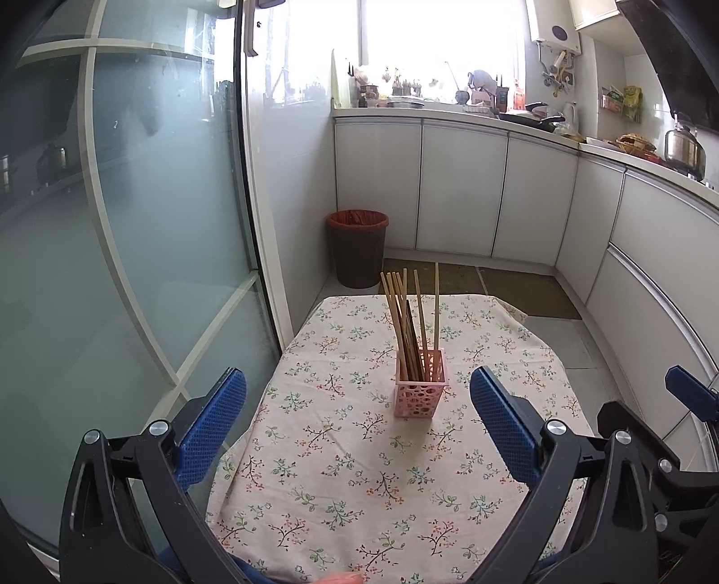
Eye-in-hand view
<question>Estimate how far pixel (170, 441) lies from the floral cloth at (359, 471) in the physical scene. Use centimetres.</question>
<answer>Around 36.2 centimetres.</answer>
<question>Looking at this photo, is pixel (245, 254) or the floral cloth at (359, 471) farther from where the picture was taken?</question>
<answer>Pixel (245, 254).</answer>
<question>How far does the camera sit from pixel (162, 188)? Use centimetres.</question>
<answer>Around 23.0 centimetres.</answer>
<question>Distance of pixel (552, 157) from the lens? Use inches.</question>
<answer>Around 37.4 inches.</answer>
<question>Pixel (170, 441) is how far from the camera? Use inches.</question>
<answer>Around 2.4 inches.</answer>
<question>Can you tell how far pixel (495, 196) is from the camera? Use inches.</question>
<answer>Around 44.6 inches.</answer>
